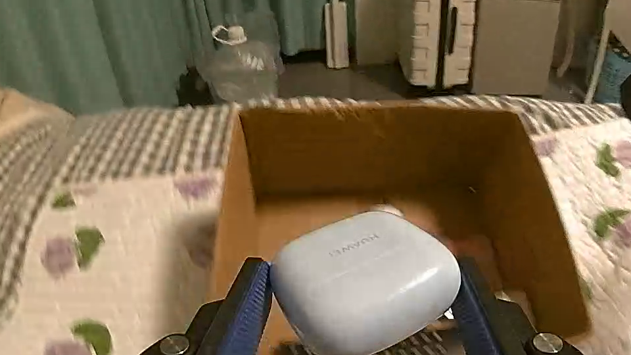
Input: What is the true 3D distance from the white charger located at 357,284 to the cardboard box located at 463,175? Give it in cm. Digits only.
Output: 28.7
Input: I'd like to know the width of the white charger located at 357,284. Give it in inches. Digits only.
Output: 1.8
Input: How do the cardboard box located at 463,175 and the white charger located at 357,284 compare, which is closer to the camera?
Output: white charger
